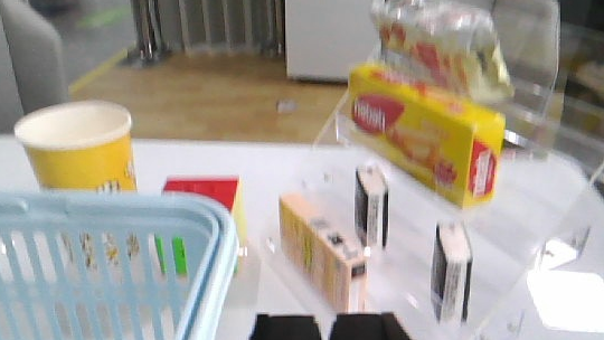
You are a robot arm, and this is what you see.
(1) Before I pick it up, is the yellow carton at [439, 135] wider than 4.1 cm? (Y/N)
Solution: Y
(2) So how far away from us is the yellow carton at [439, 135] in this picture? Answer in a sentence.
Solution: I'd estimate 49.7 cm.
